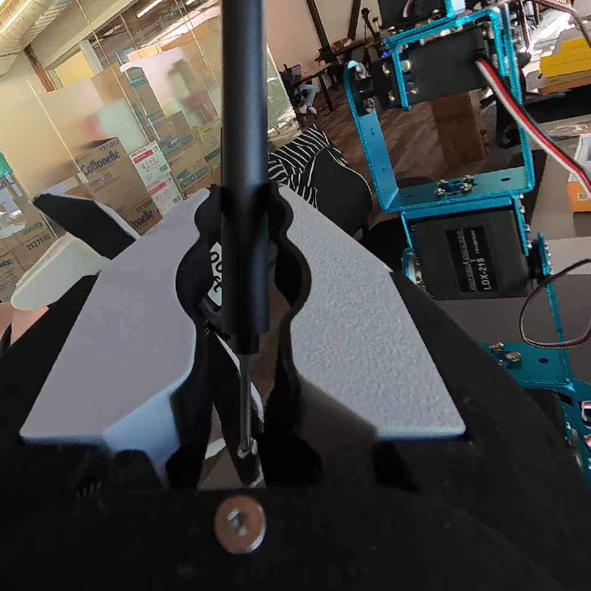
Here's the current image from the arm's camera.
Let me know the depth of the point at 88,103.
234.9 centimetres
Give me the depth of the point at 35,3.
331.4 centimetres
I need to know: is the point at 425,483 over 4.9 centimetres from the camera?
yes
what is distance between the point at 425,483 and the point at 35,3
485.9 centimetres
